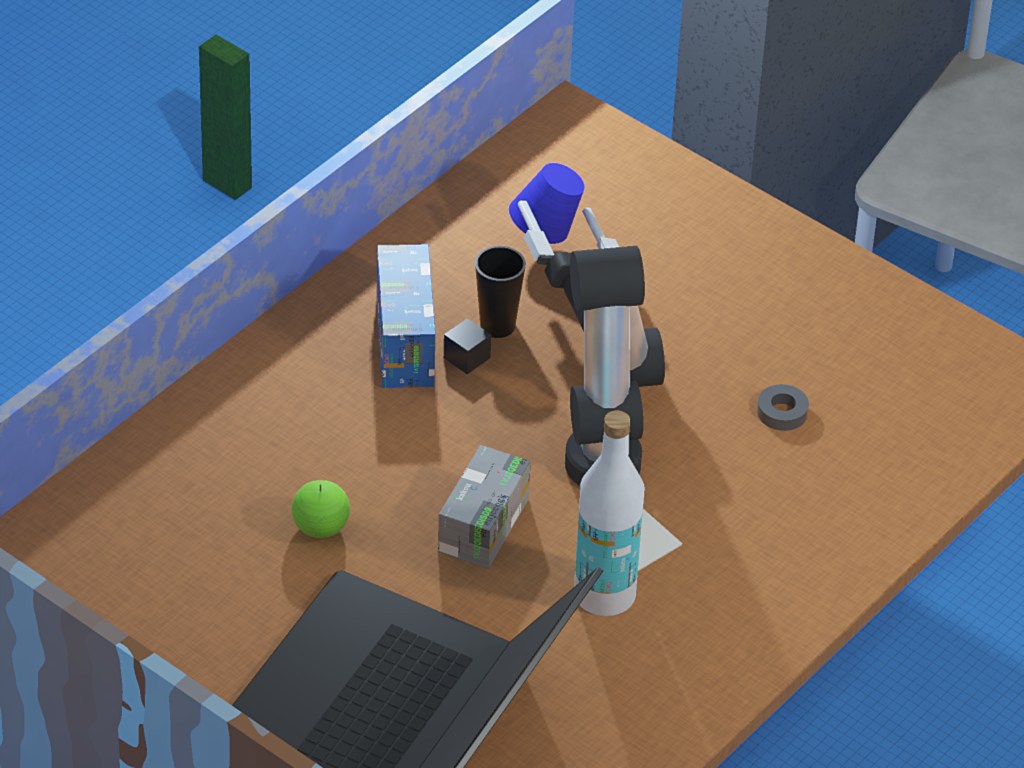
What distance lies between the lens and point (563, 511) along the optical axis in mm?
4928

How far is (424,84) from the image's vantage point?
6.841 metres

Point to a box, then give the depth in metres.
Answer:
(405,316), 5.028 metres

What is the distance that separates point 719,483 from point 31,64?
2272 millimetres

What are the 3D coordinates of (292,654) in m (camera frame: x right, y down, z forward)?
(-0.262, 0.323, 4.732)

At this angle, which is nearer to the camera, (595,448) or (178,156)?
(595,448)

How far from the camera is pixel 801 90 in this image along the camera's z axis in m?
6.057

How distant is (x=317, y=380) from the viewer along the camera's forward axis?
5076mm

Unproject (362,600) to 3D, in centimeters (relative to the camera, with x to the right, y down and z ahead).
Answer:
(-18.1, 26.2, 479.6)

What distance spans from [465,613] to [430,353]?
39.3 centimetres

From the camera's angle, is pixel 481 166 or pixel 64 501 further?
pixel 481 166

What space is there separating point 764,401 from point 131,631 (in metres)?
0.873

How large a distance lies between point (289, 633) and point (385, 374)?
443 mm

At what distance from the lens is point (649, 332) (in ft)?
16.401

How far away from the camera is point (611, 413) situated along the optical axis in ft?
15.185

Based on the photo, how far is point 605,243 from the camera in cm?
516.4

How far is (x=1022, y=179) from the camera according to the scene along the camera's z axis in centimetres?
602.8

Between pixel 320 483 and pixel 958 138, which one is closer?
pixel 320 483
